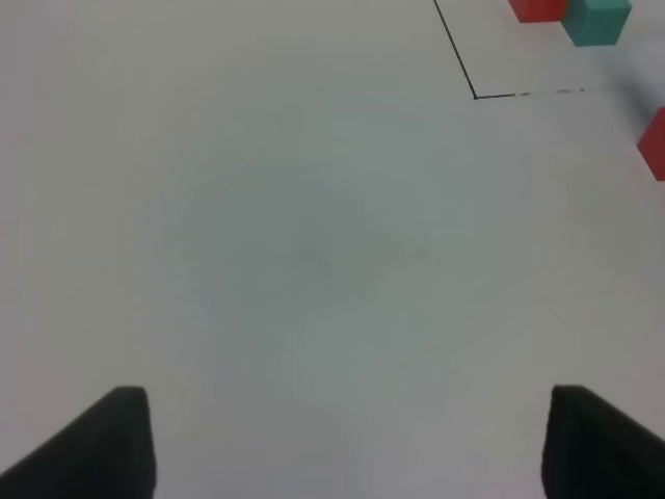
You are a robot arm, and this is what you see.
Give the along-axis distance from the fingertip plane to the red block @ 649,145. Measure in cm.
The red block @ 649,145: 36.4 cm.
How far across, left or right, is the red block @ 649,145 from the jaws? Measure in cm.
Estimate: 23.1 cm right.
